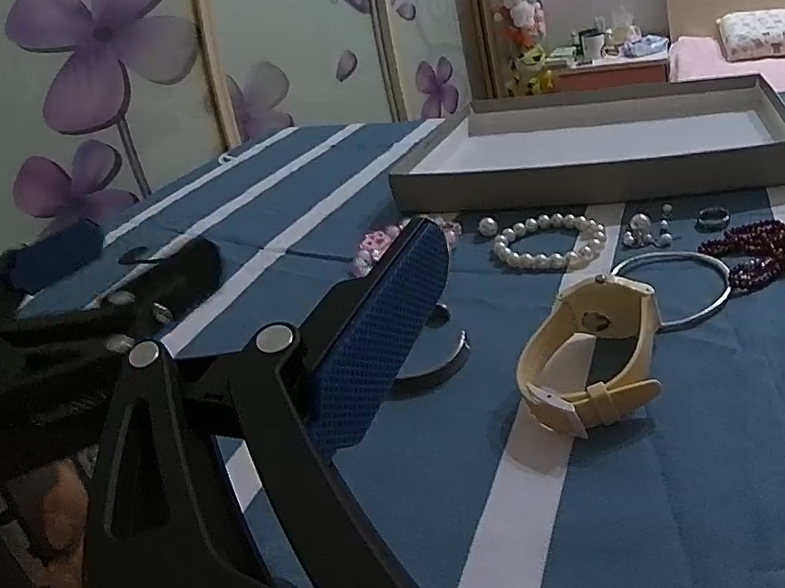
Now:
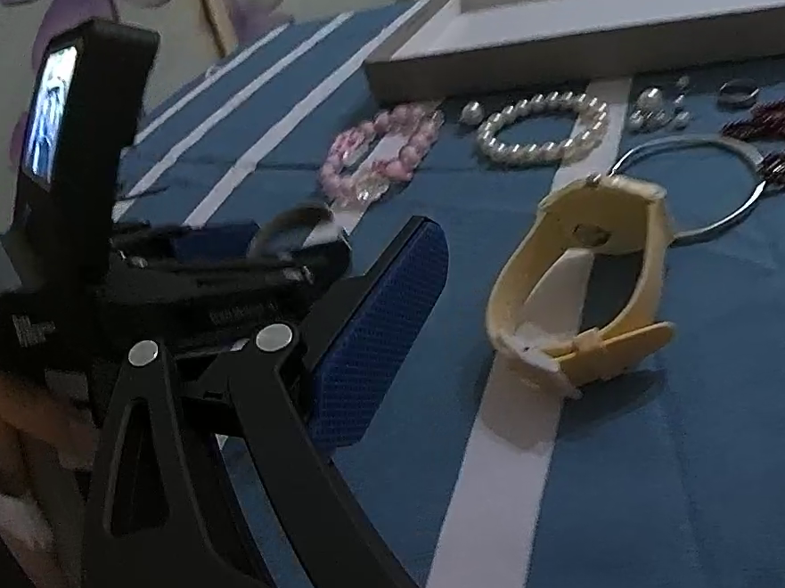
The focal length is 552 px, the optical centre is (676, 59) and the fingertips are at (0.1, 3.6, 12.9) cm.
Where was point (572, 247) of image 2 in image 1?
[579, 331]
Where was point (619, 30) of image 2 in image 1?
[613, 163]
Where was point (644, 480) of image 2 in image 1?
[638, 493]
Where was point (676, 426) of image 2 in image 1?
[663, 455]
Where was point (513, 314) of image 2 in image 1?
[535, 375]
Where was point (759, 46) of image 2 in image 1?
[732, 180]
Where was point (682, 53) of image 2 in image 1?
[667, 184]
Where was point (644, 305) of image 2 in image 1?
[638, 369]
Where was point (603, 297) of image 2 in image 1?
[603, 368]
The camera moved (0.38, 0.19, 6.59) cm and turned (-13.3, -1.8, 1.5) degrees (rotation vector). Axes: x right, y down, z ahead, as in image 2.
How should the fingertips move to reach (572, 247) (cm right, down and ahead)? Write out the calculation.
In image 1: (579, 331)
Lens distortion: too large to triangulate
Depth by eye: about 19.6 cm
Right of the camera: about -3.9 cm
Down from the camera: about 7.0 cm
Offset = (right, down, depth) - fingertips = (-3.9, 7.0, 19.6) - (0.1, 3.6, 12.9) = (-4.0, 3.4, 6.7) cm
If I closed now, would that point be between the fingertips? no
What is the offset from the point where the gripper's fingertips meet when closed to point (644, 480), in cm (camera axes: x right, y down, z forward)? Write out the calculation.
In image 1: (638, 493)
Lens distortion: too large to triangulate
Depth by eye: about 11.8 cm
Right of the camera: about -0.9 cm
Down from the camera: about 11.5 cm
Offset = (right, down, depth) - fingertips = (-0.9, 11.5, 11.8) - (0.1, 3.6, 12.9) = (-1.0, 7.9, -1.1) cm
If I closed now, would that point be between the fingertips? no
